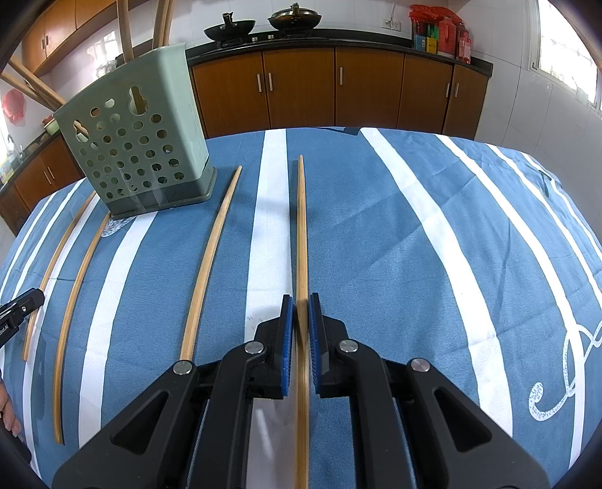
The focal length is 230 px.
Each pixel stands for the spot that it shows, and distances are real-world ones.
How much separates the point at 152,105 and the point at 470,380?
0.896ft

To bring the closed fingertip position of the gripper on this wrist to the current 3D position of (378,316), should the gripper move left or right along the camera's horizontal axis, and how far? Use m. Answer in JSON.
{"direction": "right", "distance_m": 0.043}

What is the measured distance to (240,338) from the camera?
11.8 cm

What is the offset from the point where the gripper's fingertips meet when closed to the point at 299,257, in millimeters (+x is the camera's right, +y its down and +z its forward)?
(-2, -28, 21)

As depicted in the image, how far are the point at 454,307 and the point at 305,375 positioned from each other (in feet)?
0.328

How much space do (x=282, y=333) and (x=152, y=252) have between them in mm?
139

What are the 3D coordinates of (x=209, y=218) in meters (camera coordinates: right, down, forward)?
(-0.077, -0.022, 0.182)

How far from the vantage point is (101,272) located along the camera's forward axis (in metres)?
0.149

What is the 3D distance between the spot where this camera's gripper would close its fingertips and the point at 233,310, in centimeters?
4.1

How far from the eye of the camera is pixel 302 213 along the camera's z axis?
0.175 m

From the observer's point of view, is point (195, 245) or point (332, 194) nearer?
point (195, 245)

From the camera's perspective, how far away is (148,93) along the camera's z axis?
11.1 cm

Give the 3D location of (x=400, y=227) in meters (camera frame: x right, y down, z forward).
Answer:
(0.076, -0.013, 0.167)

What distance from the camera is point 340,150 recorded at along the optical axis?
24.8 cm

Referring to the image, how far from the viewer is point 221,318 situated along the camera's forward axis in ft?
0.414

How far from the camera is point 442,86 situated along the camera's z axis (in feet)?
3.335

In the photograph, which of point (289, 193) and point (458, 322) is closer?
point (458, 322)

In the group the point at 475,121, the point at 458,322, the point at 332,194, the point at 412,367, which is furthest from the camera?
the point at 475,121

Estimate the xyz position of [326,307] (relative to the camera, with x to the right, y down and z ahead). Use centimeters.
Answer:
(1.4, 3.6, 12.9)

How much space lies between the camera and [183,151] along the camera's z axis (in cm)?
15.9

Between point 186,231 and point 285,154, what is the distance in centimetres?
13.8

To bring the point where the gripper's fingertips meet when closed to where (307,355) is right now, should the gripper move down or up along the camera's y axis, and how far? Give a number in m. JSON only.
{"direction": "down", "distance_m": 0.021}

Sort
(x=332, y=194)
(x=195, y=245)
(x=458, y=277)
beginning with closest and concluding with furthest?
(x=458, y=277), (x=195, y=245), (x=332, y=194)

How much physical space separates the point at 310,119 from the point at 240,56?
55.3 centimetres

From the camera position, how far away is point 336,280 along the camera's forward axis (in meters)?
0.141

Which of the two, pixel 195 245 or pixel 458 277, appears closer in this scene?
pixel 458 277
